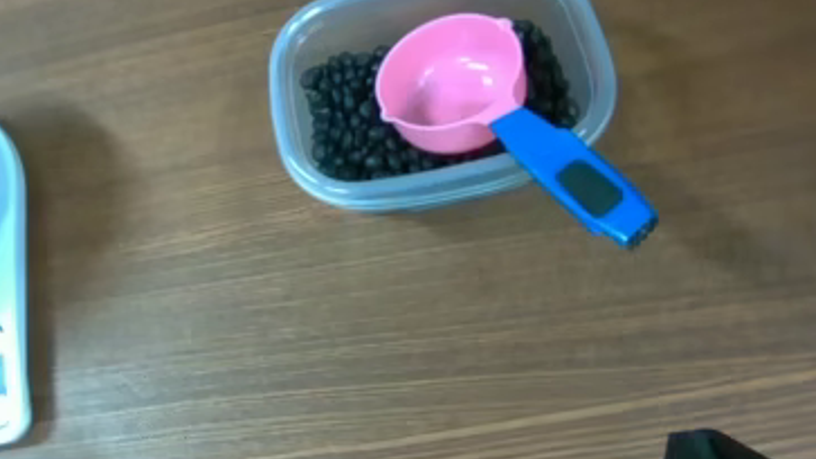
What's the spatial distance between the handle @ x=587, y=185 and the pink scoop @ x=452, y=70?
Straight line: 120 millimeters.
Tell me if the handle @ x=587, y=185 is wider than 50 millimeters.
no
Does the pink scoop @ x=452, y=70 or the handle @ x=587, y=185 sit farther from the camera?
The pink scoop sits farther back.
